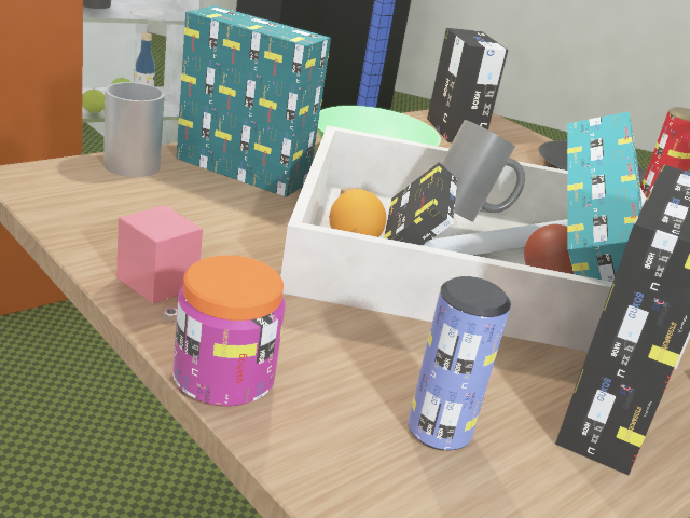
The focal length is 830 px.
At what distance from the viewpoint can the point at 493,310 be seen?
0.596m

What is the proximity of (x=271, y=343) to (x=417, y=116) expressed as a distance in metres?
0.825

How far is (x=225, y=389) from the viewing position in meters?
0.647

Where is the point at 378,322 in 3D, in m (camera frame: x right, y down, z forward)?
(0.033, 0.061, 0.808)

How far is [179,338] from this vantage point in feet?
2.128

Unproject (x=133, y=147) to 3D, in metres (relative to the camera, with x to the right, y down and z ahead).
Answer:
(-0.253, -0.133, 0.991)

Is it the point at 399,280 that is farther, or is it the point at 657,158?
the point at 657,158

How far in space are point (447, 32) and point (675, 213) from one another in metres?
0.765

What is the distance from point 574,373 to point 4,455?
4.246ft

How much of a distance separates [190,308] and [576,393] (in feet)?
1.017

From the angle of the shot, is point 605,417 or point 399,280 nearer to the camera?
point 605,417

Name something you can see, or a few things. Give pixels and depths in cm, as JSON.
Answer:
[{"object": "box", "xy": [423, 207], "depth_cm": 83.5}, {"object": "can", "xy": [458, 362], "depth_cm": 61.2}]

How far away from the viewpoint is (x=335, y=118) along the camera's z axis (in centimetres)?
120.5

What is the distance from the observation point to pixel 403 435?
0.666m

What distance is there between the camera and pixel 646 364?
623mm

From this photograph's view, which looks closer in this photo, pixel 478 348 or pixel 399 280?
pixel 478 348

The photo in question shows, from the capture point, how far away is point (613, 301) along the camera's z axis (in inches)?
24.28

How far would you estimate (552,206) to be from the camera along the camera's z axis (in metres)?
1.062
